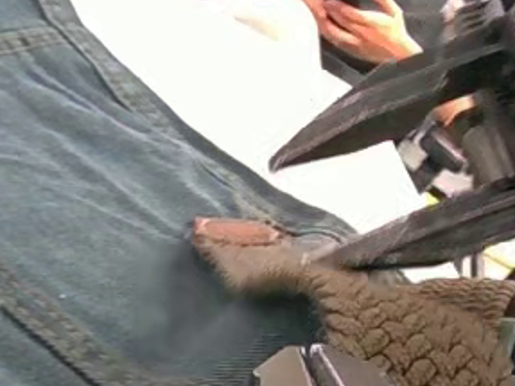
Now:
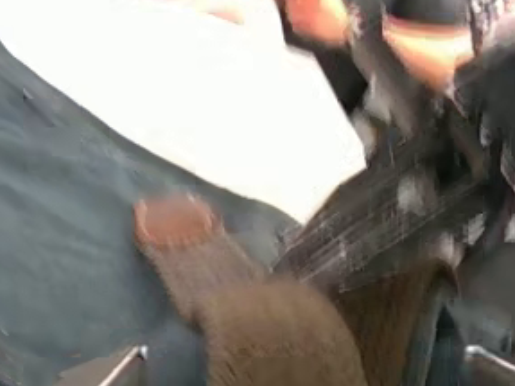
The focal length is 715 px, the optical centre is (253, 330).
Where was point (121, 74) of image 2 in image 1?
[186, 69]
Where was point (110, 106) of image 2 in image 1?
[175, 97]
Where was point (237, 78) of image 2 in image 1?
[297, 92]
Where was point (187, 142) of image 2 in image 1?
[248, 144]
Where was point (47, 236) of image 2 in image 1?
[110, 210]
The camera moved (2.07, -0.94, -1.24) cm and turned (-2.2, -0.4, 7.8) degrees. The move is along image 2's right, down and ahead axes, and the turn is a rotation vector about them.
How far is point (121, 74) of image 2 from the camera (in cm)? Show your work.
In image 1: (186, 69)
Lens distortion: small
Corrected for the turn = (186, 69) rotated by (2.2, 0.4, -7.8) degrees = (153, 49)
Parallax in x = 153 - 121 = 32 px
Pixels from centre = 153 - 253 = -100 px
Depth = (focal length * move right - pixels from centre * move ahead) / parallax = (715 * 2.07 - (-100) * (-1.24)) / 32 = (1480.05 - 124) / 32 = 1356.05 / 32 = 42.4 cm
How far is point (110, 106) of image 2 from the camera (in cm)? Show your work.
In image 1: (175, 97)
Lens distortion: small
Corrected for the turn = (175, 97) rotated by (2.2, 0.4, -7.8) degrees = (146, 79)
Parallax in x = 146 - 110 = 36 px
Pixels from centre = 146 - 253 = -107 px
Depth = (focal length * move right - pixels from centre * move ahead) / parallax = (715 * 2.07 - (-107) * (-1.24)) / 36 = (1480.05 - 132.68) / 36 = 1347.37 / 36 = 37.4 cm
